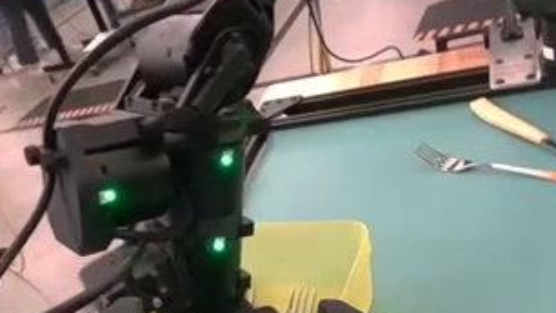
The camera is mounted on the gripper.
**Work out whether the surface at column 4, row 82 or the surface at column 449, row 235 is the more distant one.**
The surface at column 4, row 82 is farther.

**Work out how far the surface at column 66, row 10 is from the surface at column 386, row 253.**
Around 5.092 metres, point to point.

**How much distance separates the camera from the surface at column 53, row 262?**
Estimated at 2.381 metres.

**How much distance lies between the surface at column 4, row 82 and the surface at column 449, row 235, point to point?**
Around 5.484 metres.

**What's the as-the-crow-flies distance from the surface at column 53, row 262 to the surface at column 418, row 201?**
Just about 2.131 metres.

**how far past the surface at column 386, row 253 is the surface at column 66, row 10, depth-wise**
It's 4.504 metres farther away.

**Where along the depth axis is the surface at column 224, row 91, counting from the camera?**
Close to 0.343 metres.

